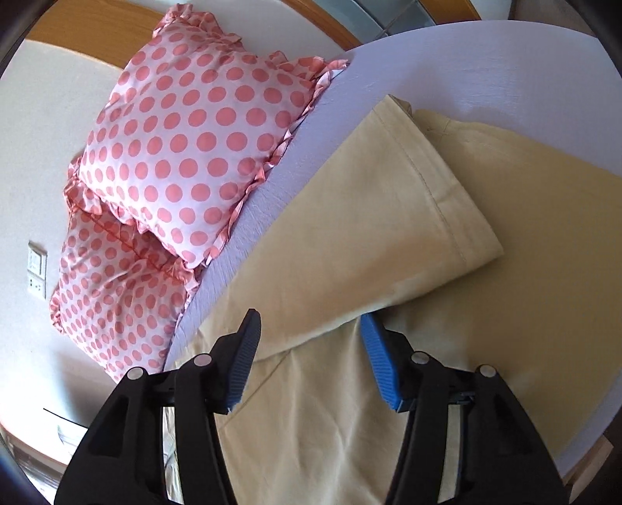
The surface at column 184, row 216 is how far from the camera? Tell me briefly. It's roughly 322 mm from the lens.
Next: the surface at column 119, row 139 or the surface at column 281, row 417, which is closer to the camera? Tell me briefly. It's the surface at column 281, row 417.
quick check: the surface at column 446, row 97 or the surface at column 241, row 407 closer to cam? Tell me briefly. Closer: the surface at column 446, row 97
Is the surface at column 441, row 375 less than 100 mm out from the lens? Yes
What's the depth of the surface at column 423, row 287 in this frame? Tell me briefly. It's 98 mm away.
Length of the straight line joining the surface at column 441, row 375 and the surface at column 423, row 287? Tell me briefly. About 45 mm apart.
